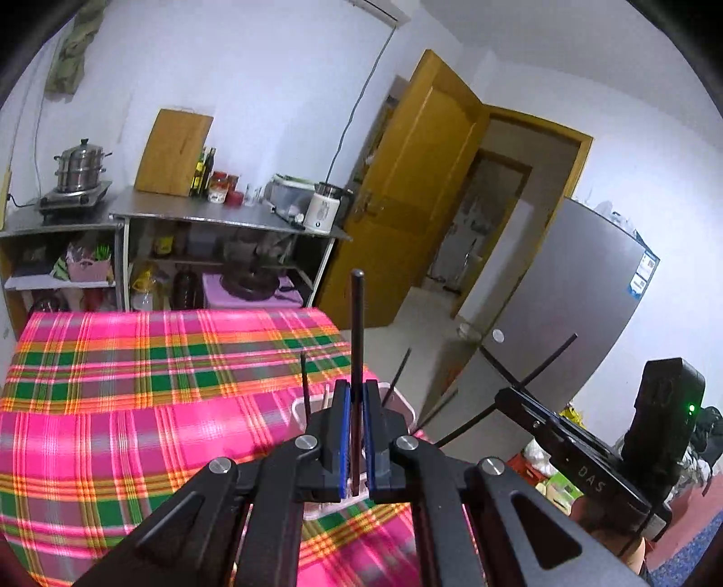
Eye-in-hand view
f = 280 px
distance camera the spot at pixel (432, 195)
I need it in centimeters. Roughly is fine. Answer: 172 centimeters or so.
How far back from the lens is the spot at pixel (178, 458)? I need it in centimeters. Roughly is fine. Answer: 27 centimeters, roughly.
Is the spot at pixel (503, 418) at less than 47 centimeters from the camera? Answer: no
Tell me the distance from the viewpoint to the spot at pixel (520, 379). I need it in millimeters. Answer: About 1009 millimeters.
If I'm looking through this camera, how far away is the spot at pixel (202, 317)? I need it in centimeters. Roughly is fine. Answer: Its depth is about 53 centimeters.
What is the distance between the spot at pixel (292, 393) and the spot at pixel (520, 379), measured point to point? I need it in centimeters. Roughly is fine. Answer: That's roughly 98 centimeters.
